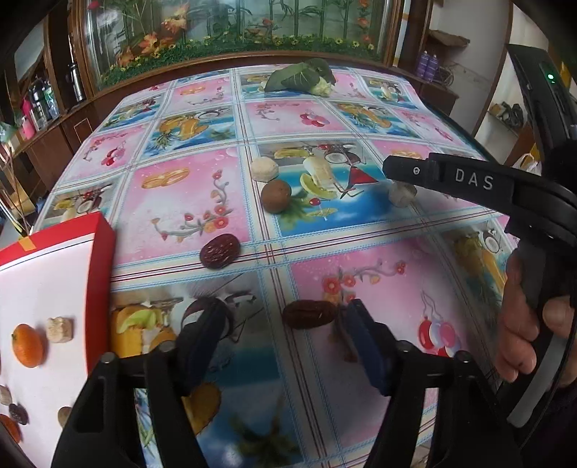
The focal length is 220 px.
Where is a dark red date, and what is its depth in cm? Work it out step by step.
Pixel: (309, 314)
Edges: (281, 314), (338, 314)
Size in the image = 338 − 281 = 57 px
Real size ≈ 3.2 cm
Distance from the camera = focal length × real size ÷ size in the image = 220 × 3.2 ÷ 57 = 12.4 cm
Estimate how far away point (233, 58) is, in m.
0.813
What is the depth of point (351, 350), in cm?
11.7
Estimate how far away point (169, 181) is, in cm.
19.2
